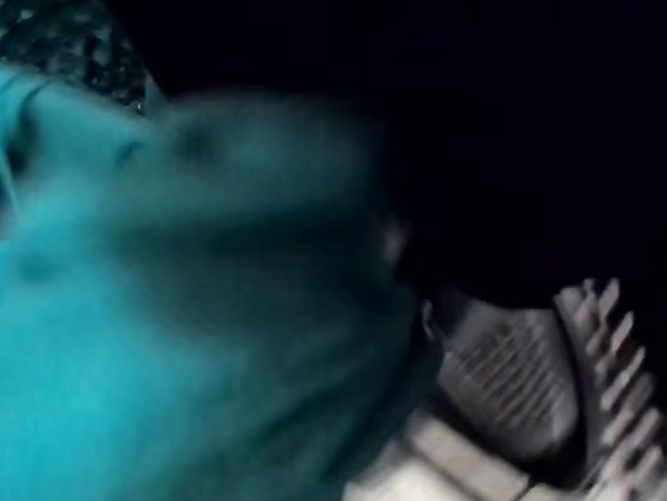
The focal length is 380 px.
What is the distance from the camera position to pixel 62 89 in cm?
9.9

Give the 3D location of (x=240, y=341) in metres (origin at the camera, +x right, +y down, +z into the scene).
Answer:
(-0.016, 0.016, 0.066)

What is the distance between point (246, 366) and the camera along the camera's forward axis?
0.066 metres

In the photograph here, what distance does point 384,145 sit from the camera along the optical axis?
0.268ft

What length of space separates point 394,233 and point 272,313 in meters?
0.029

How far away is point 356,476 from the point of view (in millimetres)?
73

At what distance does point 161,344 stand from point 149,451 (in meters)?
0.017

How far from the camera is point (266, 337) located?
67 millimetres

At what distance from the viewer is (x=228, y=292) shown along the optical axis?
6.8 centimetres

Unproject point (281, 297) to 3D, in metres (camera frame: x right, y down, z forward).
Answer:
(-0.009, 0.008, 0.068)

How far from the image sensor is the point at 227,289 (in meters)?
0.068

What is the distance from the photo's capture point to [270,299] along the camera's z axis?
6.8 cm

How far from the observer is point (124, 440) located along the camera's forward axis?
0.200 feet

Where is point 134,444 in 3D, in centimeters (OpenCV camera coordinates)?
(-3.2, 3.1, 6.1)
